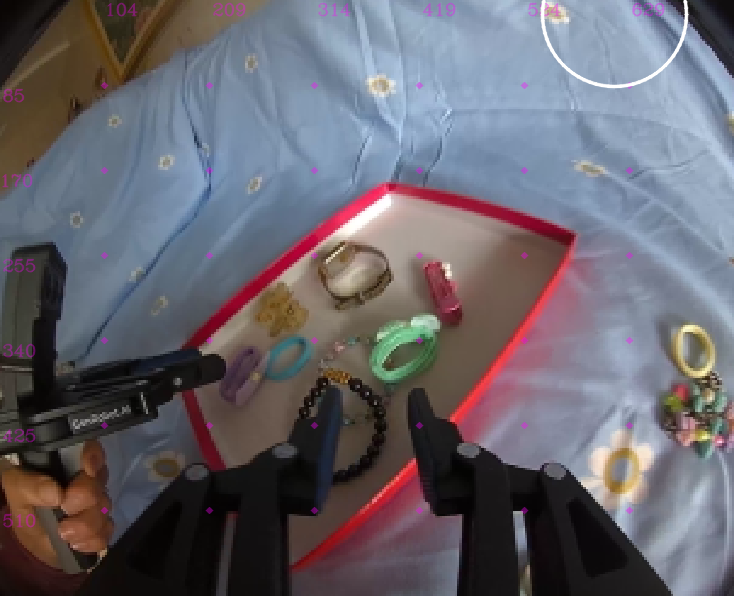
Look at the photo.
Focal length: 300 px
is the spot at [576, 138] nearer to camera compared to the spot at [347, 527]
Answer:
No.
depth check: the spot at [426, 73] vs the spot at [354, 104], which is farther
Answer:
The spot at [354, 104].
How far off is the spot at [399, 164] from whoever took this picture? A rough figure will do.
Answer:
~393 mm.
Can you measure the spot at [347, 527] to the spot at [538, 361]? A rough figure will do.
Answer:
~137 mm.
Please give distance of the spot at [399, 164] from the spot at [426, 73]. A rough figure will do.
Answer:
~169 mm.
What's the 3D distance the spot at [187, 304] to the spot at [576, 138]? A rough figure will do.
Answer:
~569 mm.
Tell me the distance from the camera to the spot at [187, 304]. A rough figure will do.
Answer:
~360 mm.
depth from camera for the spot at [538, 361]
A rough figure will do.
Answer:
~150 mm.
